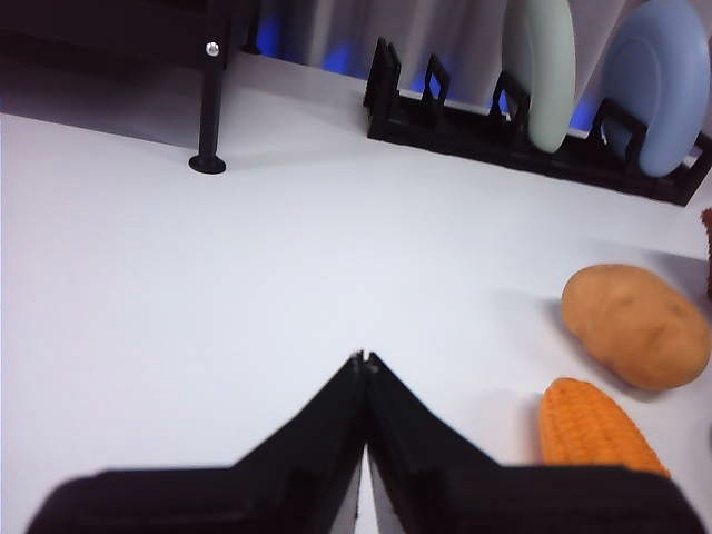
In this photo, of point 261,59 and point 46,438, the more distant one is point 261,59.
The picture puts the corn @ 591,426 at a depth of 22 cm.
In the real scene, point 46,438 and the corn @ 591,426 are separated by 23 cm, point to point.
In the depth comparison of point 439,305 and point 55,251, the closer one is point 55,251.
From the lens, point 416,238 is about 41 cm away.
